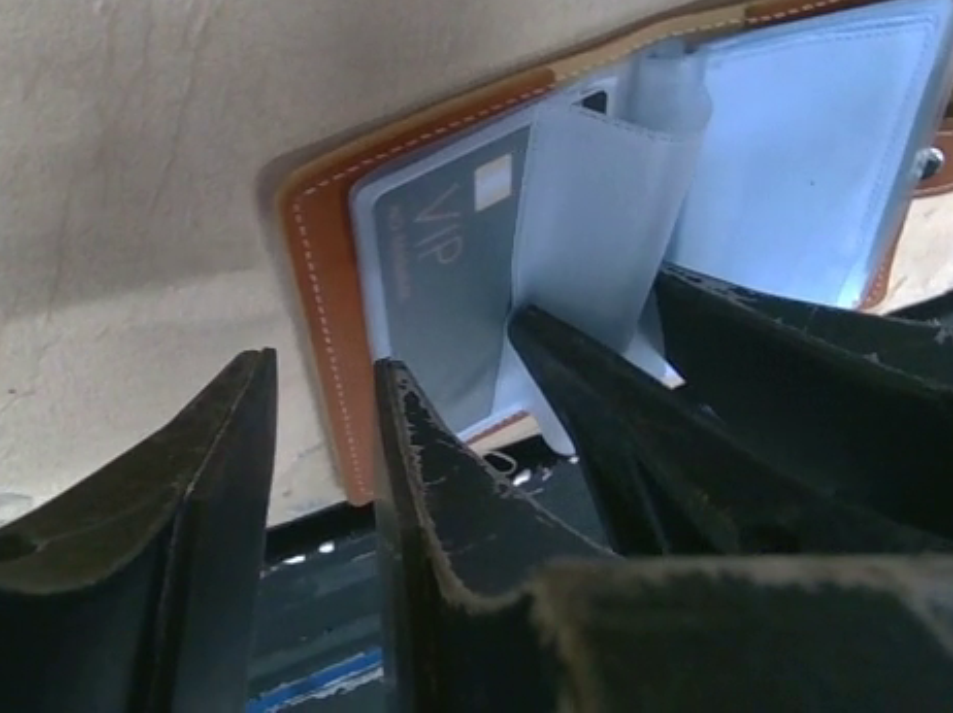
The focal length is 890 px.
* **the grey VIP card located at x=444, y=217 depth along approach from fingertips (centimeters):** 3
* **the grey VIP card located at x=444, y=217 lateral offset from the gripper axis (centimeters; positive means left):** -2
